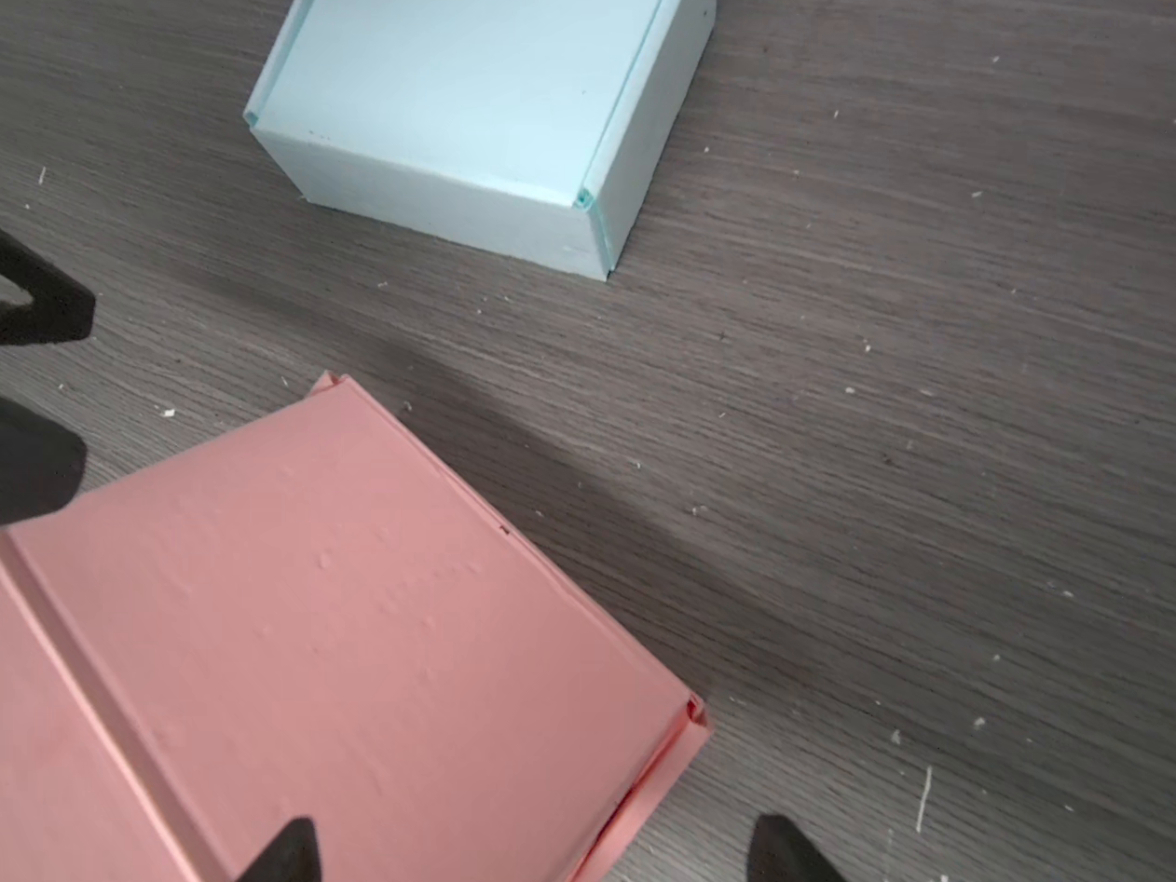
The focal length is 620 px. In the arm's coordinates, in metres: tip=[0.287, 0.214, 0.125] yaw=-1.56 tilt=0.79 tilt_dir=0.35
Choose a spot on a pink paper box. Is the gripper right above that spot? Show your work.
Pink paper box: at (278, 634)
Going straight down, the gripper lands at: (598, 795)
Offset right in the image ~ -0.069 m
Offset up in the image ~ 0.033 m
Image right, in the arm's axes = (cos(yaw), sin(yaw)) = (cos(-1.56), sin(-1.56)) = (0.011, -1.000)
Image up, in the arm's axes = (-sin(yaw), cos(yaw)) = (1.000, 0.011)
Move = offset right * image right + offset up * image up = -0.069 * (0.011, -1.000) + 0.033 * (1.000, 0.011) = (0.032, 0.069) m
New position = tip + move = (0.287, 0.214) + (0.032, 0.069) = (0.319, 0.283) m
Length of the move = sqrt(0.032**2 + 0.069**2) = 0.076 m
Lined up (within 0.02 m)? 0.076 >= 0.02, so no
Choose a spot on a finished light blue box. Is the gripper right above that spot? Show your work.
Finished light blue box: at (477, 72)
Going straight down, the gripper lands at: (598, 795)
Offset right in the image ~ -0.040 m
Offset up in the image ~ 0.212 m
Image right, in the arm's axes = (cos(yaw), sin(yaw)) = (cos(-1.56), sin(-1.56)) = (0.011, -1.000)
Image up, in the arm's axes = (-sin(yaw), cos(yaw)) = (1.000, 0.011)
Move = offset right * image right + offset up * image up = -0.040 * (0.011, -1.000) + 0.212 * (1.000, 0.011) = (0.212, 0.042) m
New position = tip + move = (0.287, 0.214) + (0.212, 0.042) = (0.499, 0.256) m
Length of the move = sqrt(0.212**2 + 0.042**2) = 0.216 m
Lined up (within 0.02 m)? 0.216 >= 0.02, so no
